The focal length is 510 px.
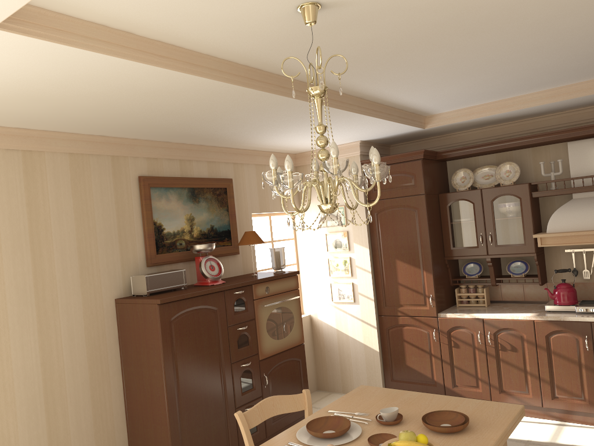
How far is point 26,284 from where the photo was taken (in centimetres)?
317

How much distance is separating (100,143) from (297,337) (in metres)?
2.24

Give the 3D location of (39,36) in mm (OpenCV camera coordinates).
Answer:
(-942, -679, 1879)

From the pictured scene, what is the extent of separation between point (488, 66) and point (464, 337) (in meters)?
2.38

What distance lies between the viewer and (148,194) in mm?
3886

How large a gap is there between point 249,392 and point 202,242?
1.26 meters

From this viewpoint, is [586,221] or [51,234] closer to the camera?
[51,234]

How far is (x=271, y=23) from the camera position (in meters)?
2.20

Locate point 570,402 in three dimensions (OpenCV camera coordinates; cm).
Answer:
(213, 139, 401)

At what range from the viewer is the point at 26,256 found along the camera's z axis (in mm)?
3186

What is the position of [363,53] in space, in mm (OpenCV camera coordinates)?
(352, -891, 2702)

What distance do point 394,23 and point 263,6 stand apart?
25.8 inches

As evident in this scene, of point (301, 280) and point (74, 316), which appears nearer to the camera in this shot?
point (74, 316)

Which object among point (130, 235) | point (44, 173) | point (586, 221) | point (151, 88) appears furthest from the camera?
point (586, 221)

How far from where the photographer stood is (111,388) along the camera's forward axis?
356cm

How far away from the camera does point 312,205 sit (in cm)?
535

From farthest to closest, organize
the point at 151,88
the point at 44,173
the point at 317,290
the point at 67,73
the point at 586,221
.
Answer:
the point at 317,290, the point at 586,221, the point at 44,173, the point at 151,88, the point at 67,73

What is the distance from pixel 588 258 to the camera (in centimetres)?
441

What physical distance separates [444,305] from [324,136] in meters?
3.19

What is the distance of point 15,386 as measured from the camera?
3070 mm

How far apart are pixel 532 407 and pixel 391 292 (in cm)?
150

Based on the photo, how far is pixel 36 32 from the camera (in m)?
1.87
